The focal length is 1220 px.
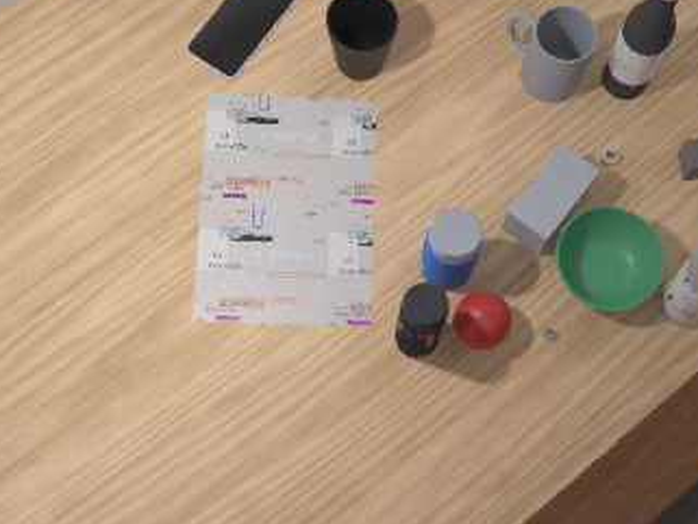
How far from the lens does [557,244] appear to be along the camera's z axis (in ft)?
4.726

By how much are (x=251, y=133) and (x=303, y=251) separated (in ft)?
0.546

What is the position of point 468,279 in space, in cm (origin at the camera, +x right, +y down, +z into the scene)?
(14.4, 2.1, 146.4)

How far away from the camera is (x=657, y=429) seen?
2.038 metres

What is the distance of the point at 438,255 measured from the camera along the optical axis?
1378mm

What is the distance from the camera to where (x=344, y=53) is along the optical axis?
1.484 m

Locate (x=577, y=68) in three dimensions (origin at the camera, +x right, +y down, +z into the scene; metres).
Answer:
(0.277, -0.235, 1.477)

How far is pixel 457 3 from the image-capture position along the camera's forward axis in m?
1.602

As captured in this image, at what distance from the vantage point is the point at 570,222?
1.450 metres

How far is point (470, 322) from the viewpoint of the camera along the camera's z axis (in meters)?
1.397

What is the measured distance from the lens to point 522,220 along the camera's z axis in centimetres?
144.4
